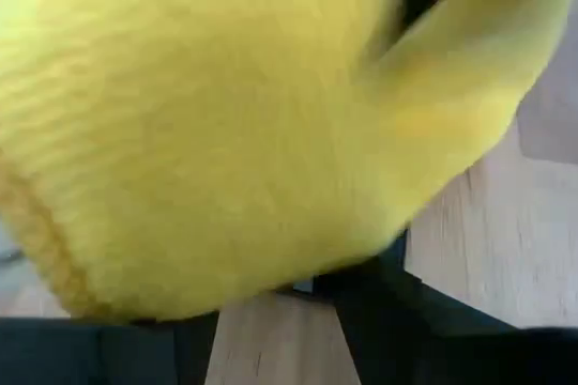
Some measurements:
### How should the jaws travel relative to themselves to get to the cloth near (222,150) (millimetres)?
Left by 14 mm / up by 41 mm / back by 29 mm

